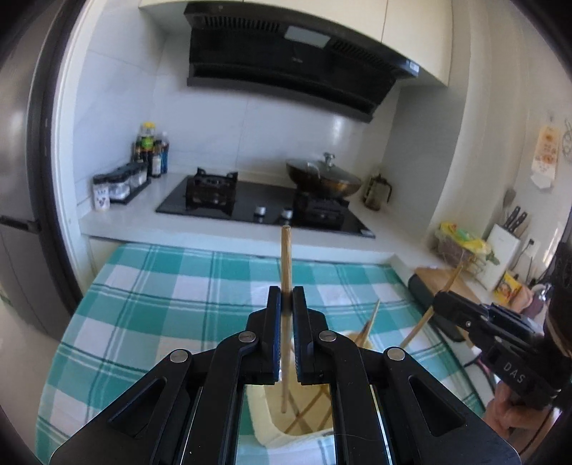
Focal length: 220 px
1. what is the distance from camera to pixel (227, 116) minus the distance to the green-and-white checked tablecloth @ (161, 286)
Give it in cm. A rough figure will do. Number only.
47
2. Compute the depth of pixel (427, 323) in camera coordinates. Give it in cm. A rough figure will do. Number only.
47
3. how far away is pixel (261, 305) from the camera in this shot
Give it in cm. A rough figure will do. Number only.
45
